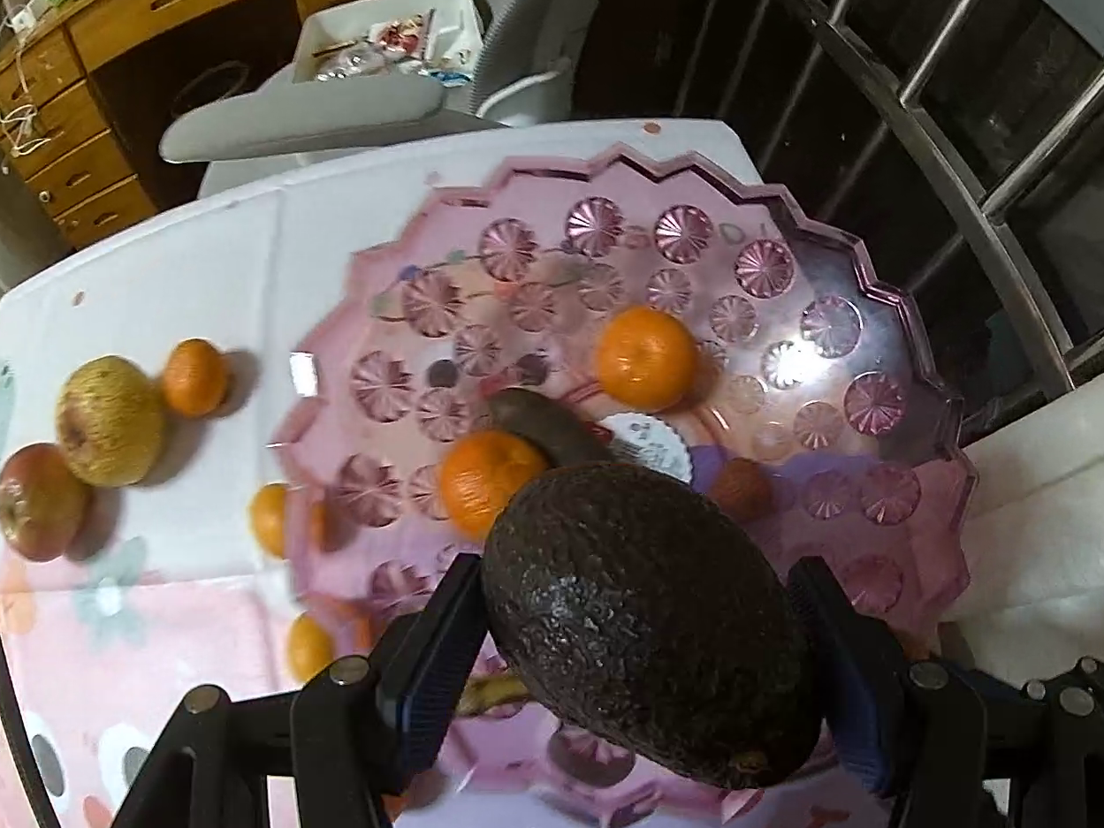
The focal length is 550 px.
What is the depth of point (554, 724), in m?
0.161
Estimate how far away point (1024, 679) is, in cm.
19.4
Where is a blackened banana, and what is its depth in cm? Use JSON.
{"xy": [548, 429], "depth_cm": 21.9}
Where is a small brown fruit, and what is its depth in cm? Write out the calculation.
Location: (740, 489)
Opposite edges: (721, 468), (769, 513)
Apparent size = sqrt((769 - 721)**2 + (513 - 468)**2) = 66 px
True size ~ 2.9 cm
Depth = focal length * true size / apparent size = 550 * 2.9 / 66 = 24.2 cm
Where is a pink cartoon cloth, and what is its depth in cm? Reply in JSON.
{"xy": [194, 624], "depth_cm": 18.7}
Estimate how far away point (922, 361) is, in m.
0.221
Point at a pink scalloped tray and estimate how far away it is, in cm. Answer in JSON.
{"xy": [893, 323], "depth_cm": 22.8}
